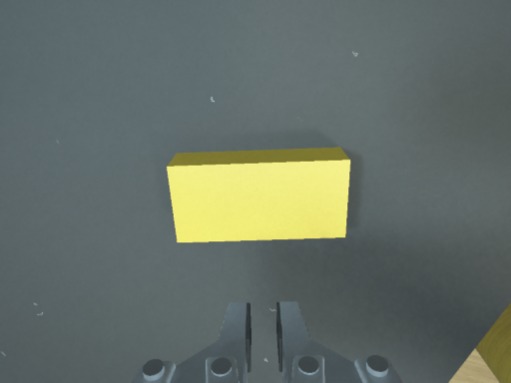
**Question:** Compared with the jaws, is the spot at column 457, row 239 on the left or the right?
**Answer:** right

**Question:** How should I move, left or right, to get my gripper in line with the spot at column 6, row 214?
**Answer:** left

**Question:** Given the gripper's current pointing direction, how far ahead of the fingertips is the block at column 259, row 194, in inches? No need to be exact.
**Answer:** 3

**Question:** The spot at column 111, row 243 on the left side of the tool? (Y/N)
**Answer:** Y

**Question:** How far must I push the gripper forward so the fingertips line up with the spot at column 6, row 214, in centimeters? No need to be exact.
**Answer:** 9

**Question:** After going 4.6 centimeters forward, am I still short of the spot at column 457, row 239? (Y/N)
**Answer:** Y

